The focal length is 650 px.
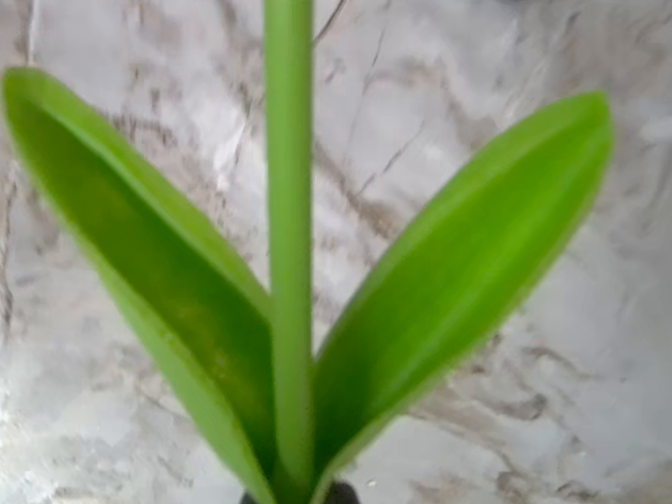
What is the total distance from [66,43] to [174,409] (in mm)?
156

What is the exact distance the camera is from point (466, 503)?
31.2 cm

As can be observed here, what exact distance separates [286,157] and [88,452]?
0.833 ft

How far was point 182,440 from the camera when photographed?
29.3cm

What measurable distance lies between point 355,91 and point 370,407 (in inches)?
8.74

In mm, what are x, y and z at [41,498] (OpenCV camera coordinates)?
(-126, 95, 287)

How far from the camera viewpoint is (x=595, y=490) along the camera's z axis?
12.57 inches

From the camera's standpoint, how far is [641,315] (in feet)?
1.039

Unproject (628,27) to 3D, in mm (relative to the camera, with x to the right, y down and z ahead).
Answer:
(138, -100, 307)

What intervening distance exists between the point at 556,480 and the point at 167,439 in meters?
0.174

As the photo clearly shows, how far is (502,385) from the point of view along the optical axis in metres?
0.311

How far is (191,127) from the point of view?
0.931ft

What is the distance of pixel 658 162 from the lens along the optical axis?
31.3 cm

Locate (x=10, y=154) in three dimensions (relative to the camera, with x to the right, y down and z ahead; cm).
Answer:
(-14.2, -4.0, 27.5)

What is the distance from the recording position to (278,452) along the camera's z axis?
85 mm

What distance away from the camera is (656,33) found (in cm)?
30.9

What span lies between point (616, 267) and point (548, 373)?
5.5 centimetres
